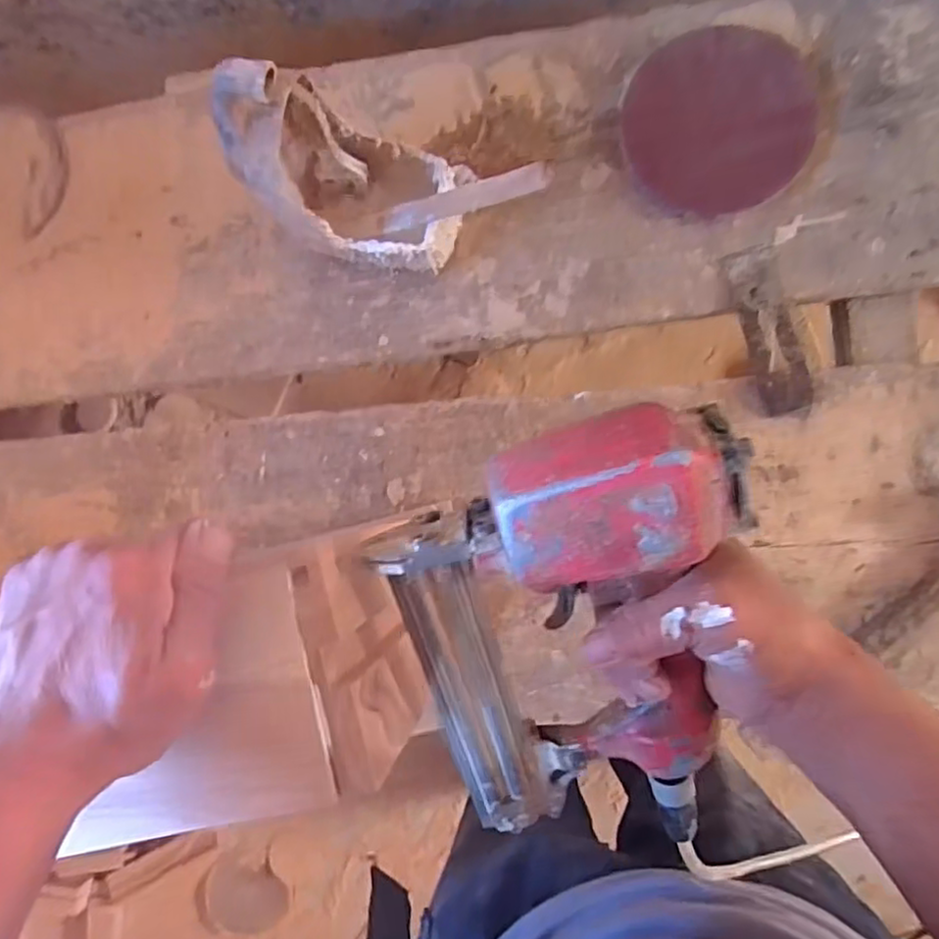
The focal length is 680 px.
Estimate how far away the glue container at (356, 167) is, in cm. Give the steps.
Edge pixels: (210, 106), (454, 249)
Real span ≈ 24.2 cm
Span in the image = √((454 − 210)² + (249 − 106)²) = 283 px
Depth = focal length × real span / span in the image = 680 × 24.2 / 283 = 58.1 cm
